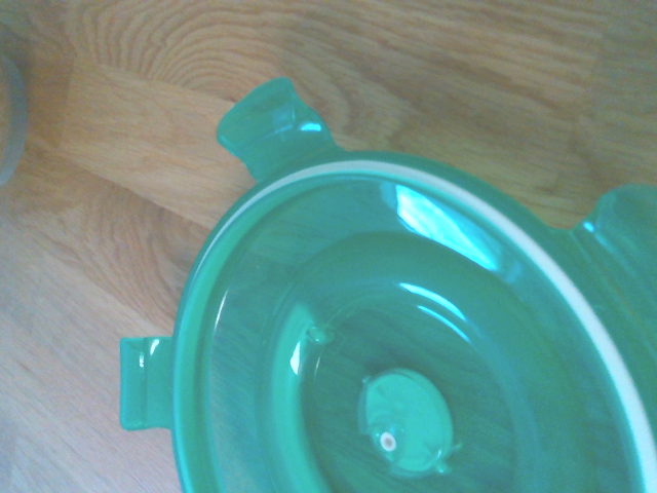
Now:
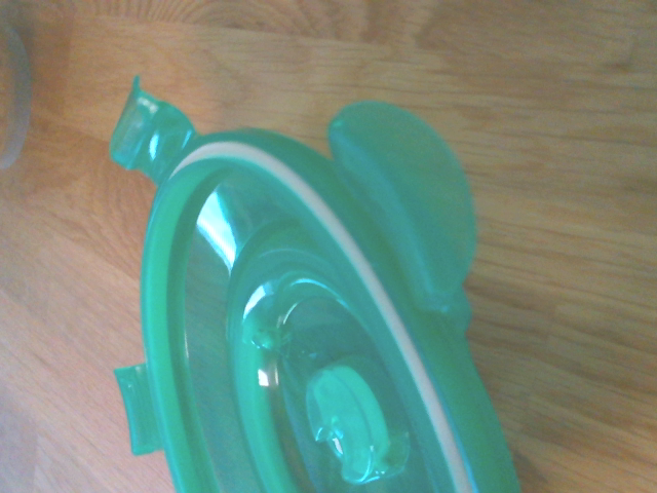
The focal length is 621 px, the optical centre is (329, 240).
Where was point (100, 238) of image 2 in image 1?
[91, 264]
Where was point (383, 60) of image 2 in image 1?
[359, 153]
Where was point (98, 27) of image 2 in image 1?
[99, 73]
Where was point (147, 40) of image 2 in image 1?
[147, 95]
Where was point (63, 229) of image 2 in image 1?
[53, 250]
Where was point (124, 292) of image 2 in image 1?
[113, 315]
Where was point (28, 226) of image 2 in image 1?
[17, 243]
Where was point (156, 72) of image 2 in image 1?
[155, 125]
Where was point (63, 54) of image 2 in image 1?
[62, 92]
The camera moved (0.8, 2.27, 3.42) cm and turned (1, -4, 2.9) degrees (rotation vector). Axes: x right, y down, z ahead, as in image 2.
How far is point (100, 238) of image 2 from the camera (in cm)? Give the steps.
Match in image 1: (91, 264)
Lens distortion: small
With the camera's turn undone = (91, 264) rotated by (-1, 4, -2.9) degrees = (141, 285)
Parallax in y = 285 - 238 = 47 px
Pixels from centre = 285 - 240 = 45 px
Depth = (focal length · move down - pixels from centre · move ahead) / parallax = (621 · 2.27 - 45 · 3.42) / 47 = (1409.67 - 153.9) / 47 = 1255.77 / 47 = 26.7 cm
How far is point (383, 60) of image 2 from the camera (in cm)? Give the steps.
Match in image 1: (359, 153)
Lens distortion: small
With the camera's turn undone = (359, 153) rotated by (-1, 4, -2.9) degrees = (398, 161)
Parallax in y = 161 - 60 = 101 px
Pixels from centre = 161 - 240 = -79 px
Depth = (focal length · move down - pixels from centre · move ahead) / parallax = (621 · 2.27 - (-79) · 3.42) / 101 = (1409.67 - (-270.18)) / 101 = 1679.85 / 101 = 16.6 cm
